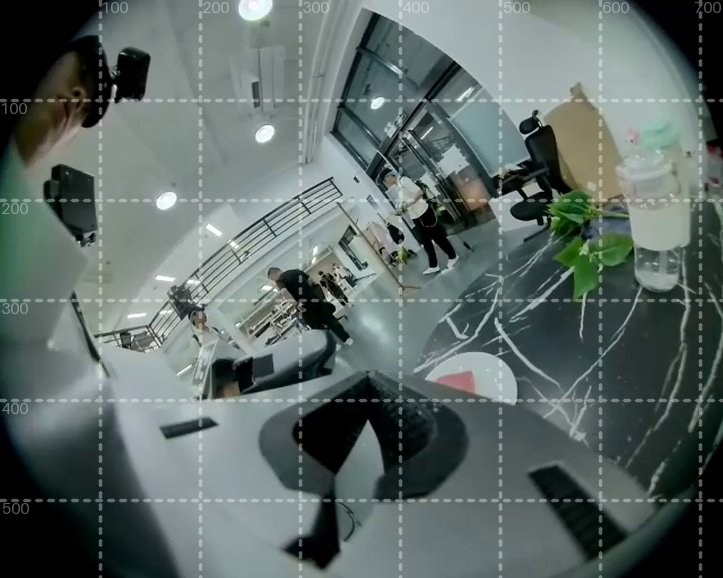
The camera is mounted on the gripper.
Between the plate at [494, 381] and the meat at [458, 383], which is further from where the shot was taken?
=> The meat.
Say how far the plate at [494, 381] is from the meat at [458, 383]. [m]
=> 0.05 m.
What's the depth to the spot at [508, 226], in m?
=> 1.97 m.
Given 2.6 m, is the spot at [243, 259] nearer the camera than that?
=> No.
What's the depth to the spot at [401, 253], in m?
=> 4.60 m.
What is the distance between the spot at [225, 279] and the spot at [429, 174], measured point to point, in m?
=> 5.61 m.
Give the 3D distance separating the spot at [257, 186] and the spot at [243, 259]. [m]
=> 2.42 m.
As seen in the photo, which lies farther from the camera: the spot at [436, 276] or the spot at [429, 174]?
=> The spot at [429, 174].
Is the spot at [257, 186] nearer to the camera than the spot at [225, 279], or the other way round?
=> The spot at [225, 279].
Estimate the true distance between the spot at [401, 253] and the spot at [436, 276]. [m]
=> 2.18 m.
